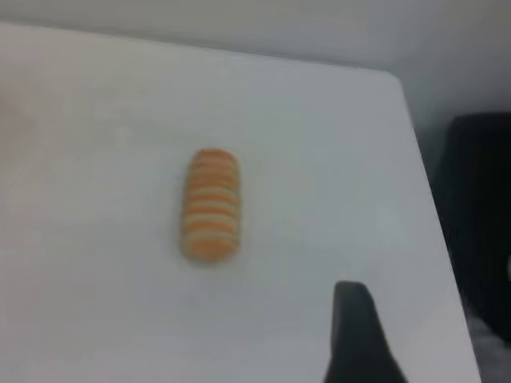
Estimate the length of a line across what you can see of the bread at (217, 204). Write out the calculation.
Real size: about 5.9 cm
Edges: (184, 204), (240, 205)
Size in pixels = sqrt((240 - 184)^2 + (205 - 204)^2) = 56 px
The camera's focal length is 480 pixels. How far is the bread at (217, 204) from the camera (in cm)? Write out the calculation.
Depth = focal length * real size / size in pixels = 480 * 5.9 / 56 = 50.6 cm
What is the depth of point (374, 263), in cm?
53.2
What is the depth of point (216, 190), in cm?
51.1
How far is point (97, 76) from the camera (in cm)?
65.8
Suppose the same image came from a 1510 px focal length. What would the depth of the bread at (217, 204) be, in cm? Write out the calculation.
Depth = focal length * real size / size in pixels = 1510 * 5.9 / 56 = 159.1 cm
